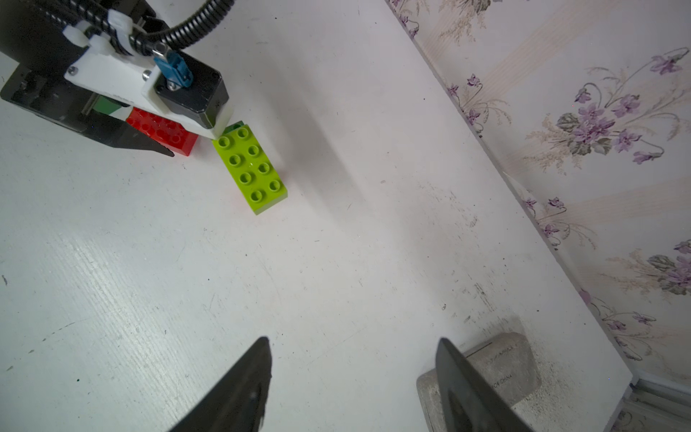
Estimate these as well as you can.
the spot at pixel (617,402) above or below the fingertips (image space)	below
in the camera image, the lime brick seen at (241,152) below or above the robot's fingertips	above
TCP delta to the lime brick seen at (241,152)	9.3 cm left, then 4.0 cm up, then 14.4 cm forward
